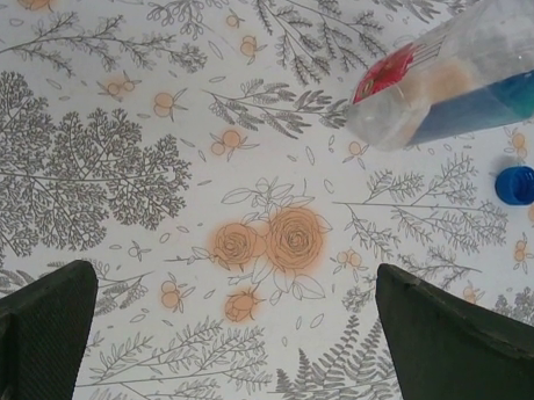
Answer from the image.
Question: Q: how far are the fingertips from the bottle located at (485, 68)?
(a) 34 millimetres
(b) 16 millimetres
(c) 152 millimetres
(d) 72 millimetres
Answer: c

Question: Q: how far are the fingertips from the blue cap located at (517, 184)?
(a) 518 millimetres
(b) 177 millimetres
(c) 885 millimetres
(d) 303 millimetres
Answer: d

